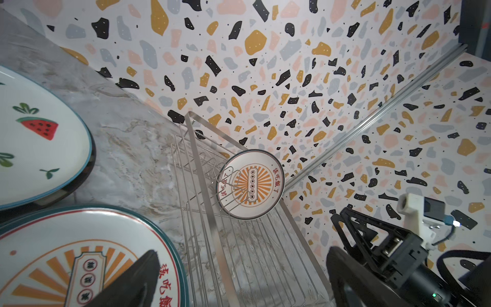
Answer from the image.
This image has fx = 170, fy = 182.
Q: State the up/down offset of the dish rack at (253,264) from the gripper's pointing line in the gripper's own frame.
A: I'd say 30.0 cm down.
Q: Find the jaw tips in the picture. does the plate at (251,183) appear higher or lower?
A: The plate at (251,183) is higher in the picture.
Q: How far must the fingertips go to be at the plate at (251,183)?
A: About 34.5 cm straight-line.
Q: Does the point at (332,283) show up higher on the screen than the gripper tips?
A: No.
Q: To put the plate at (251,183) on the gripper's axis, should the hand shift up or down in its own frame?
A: Go down.
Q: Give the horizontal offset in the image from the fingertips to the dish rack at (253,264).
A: About 2.9 cm to the right, I think.
